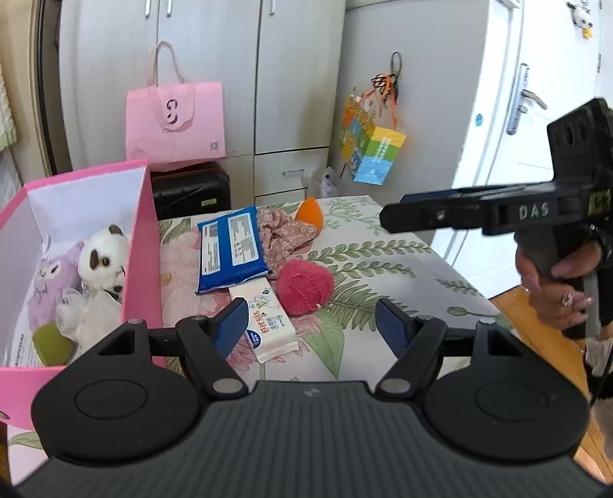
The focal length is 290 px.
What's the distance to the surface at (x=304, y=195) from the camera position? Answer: The camera is 1301 mm from the surface at (x=304, y=195).
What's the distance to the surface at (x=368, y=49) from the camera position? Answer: The camera is 868 mm from the surface at (x=368, y=49).
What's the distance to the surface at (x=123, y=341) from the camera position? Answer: The camera is 74 mm from the surface at (x=123, y=341).
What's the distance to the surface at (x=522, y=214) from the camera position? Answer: The camera is 117 mm from the surface at (x=522, y=214).
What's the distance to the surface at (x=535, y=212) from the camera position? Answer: The camera is 113 mm from the surface at (x=535, y=212).
